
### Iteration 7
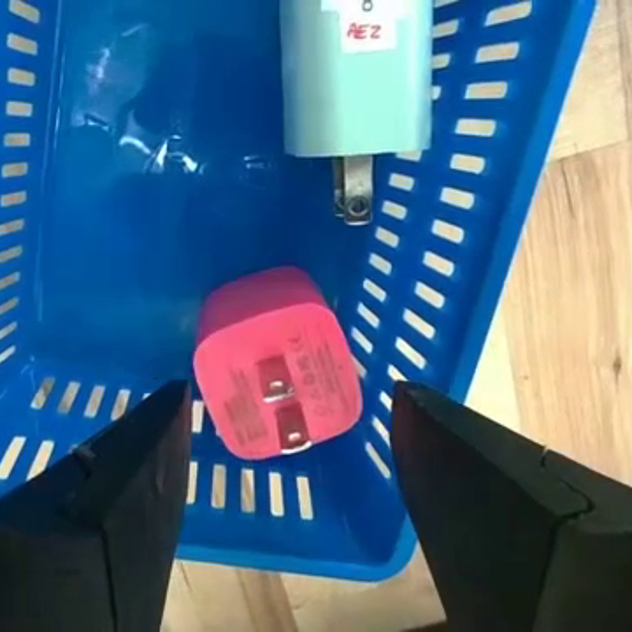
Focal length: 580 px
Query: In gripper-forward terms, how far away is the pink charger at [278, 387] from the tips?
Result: 18 millimetres

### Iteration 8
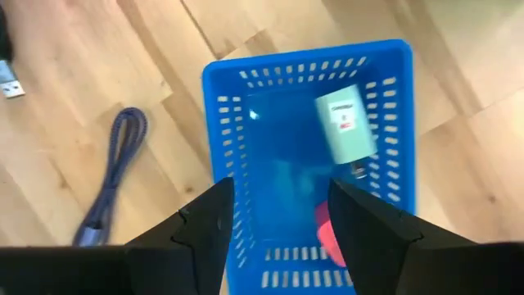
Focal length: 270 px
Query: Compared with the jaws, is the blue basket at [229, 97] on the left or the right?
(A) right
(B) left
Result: B
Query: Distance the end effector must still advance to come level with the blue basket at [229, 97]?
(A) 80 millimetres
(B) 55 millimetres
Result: A
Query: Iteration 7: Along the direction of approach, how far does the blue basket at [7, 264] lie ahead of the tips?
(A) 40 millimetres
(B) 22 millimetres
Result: A
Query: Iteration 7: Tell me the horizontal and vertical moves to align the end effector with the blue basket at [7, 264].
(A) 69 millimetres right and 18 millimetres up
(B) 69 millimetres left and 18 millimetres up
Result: B
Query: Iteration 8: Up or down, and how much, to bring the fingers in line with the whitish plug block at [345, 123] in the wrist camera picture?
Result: 13 millimetres up
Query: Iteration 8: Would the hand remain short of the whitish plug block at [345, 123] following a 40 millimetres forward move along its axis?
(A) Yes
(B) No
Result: A
